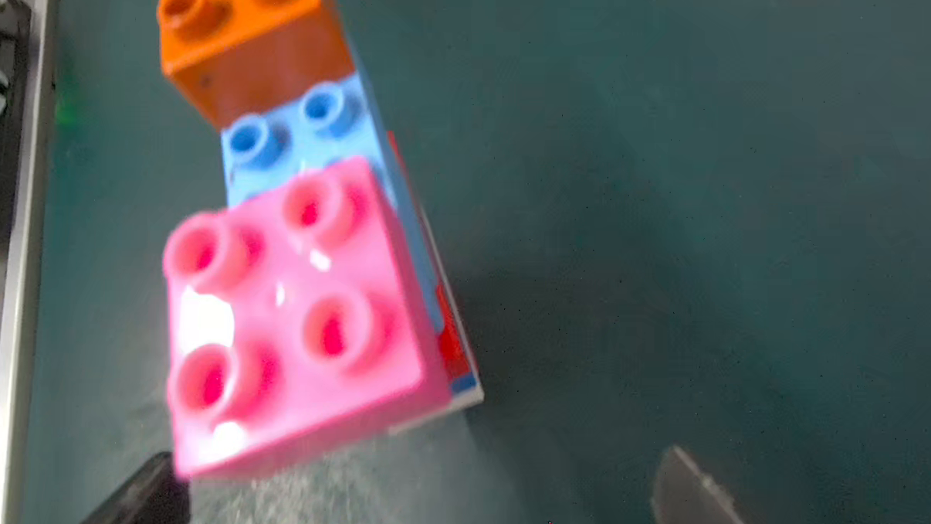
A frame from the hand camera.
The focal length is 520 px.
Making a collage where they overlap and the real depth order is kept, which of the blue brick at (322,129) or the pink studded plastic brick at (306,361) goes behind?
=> the blue brick
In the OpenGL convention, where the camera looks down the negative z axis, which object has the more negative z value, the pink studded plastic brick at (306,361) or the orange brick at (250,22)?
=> the orange brick
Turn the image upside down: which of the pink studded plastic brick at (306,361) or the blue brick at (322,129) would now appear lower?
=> the blue brick
